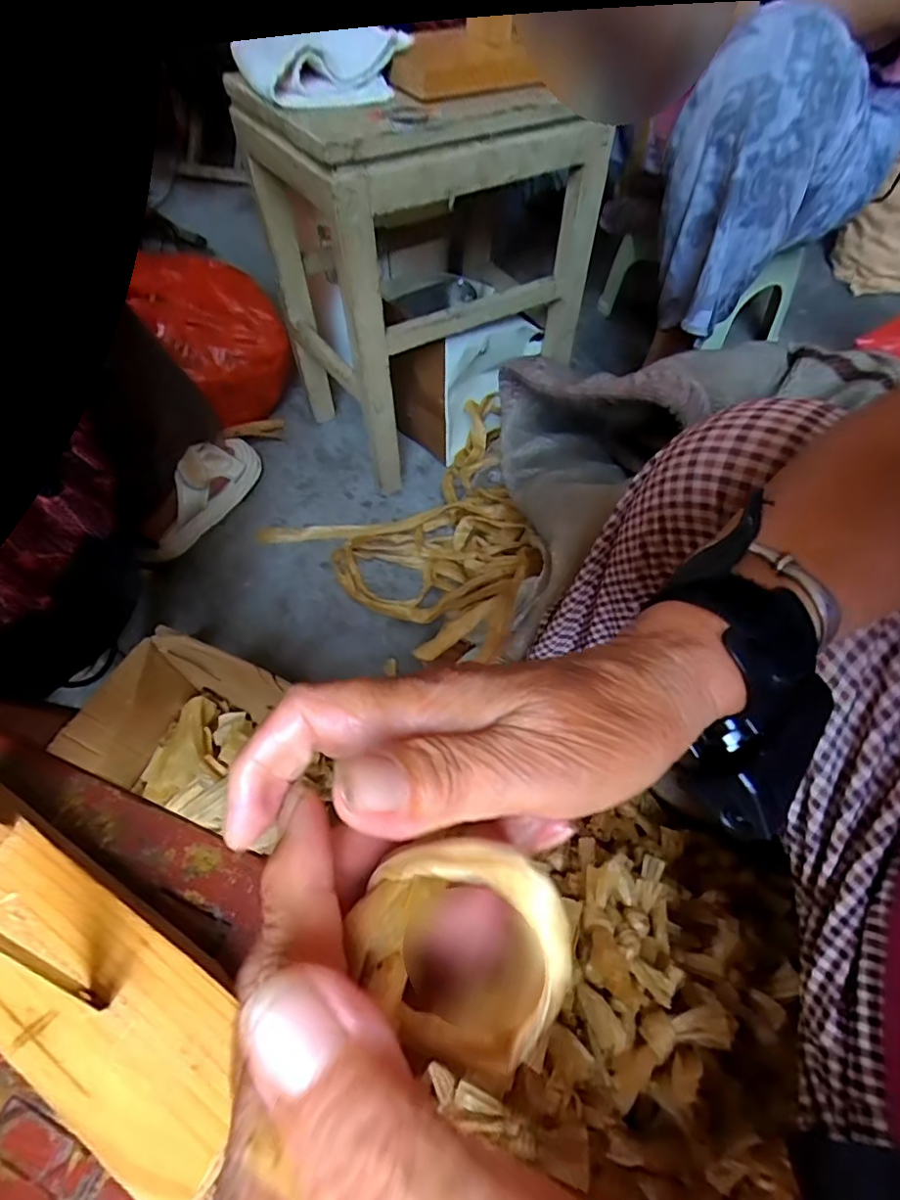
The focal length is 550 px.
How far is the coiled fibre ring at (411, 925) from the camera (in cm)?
12.6
